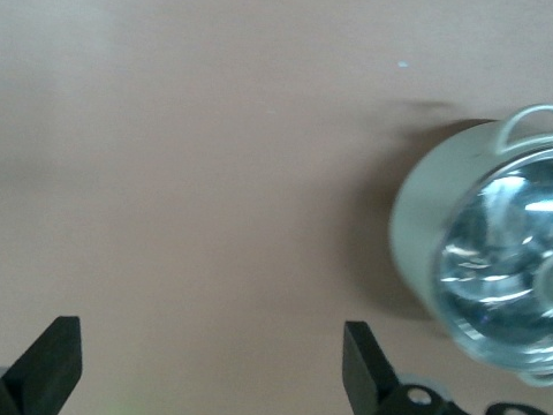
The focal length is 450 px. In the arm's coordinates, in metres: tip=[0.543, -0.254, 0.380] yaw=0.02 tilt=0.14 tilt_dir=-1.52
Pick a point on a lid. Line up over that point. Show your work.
Lid: pixel (520, 277)
Going straight down, the gripper lands at: (230, 153)
Error right in the picture ≈ 0.301 m
Error up in the picture ≈ -0.118 m
Picture right, in the arm's axes = (cos(yaw), sin(yaw)) = (cos(0.02), sin(0.02)) = (1.000, 0.020)
Picture up, in the arm's axes = (-sin(yaw), cos(yaw)) = (-0.020, 1.000)
Move = error right · picture right + error up · picture up = 0.301 · (1.000, 0.020) + (-0.118) · (-0.020, 1.000) = (0.303, -0.112) m
Goal = tip + move = (0.543, -0.254) + (0.303, -0.112) = (0.846, -0.366) m
Distance to move = √(0.303² + (-0.112)²) = 0.323 m
Lined up before the move (within 0.02 m)? 0.323 ≥ 0.02, so no
